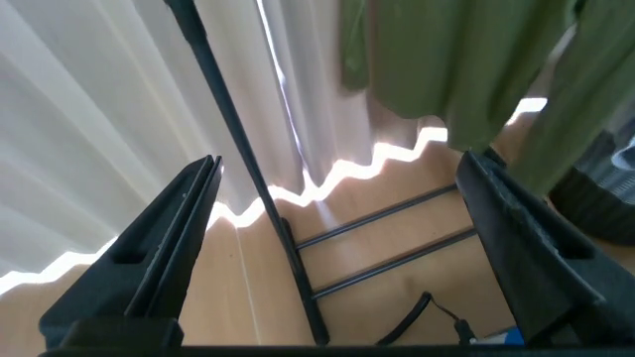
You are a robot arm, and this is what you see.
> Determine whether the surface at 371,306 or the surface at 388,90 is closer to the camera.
surface at 388,90
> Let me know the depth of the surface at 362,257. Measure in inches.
37.3
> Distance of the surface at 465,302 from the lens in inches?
33.5
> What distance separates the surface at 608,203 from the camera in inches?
30.9
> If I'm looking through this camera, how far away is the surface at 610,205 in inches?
31.1
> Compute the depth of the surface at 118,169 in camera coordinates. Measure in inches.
30.6
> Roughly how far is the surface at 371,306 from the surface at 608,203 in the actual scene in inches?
25.4
